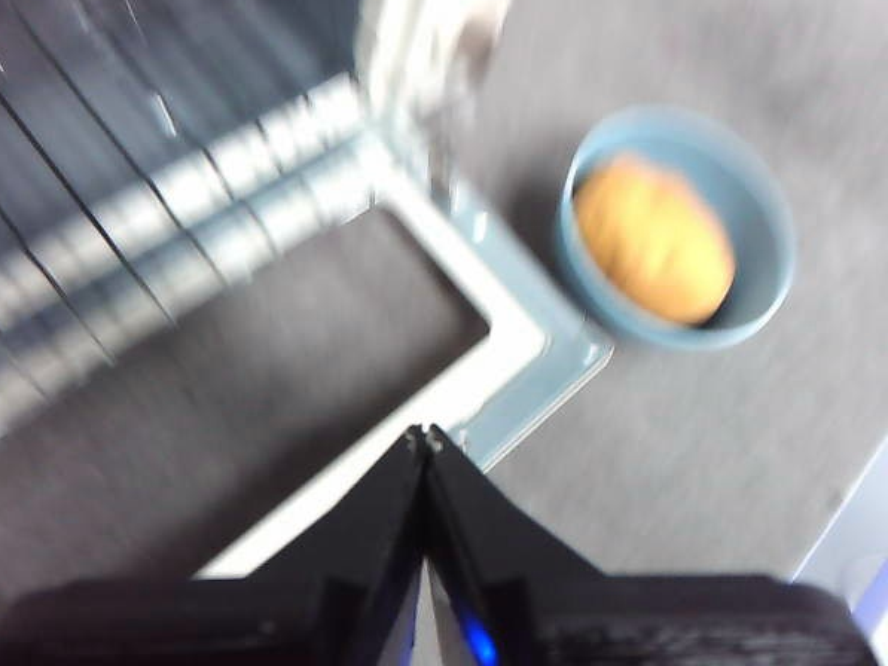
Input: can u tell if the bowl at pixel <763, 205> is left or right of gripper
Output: Right.
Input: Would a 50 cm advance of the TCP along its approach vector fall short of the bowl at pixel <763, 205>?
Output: No.
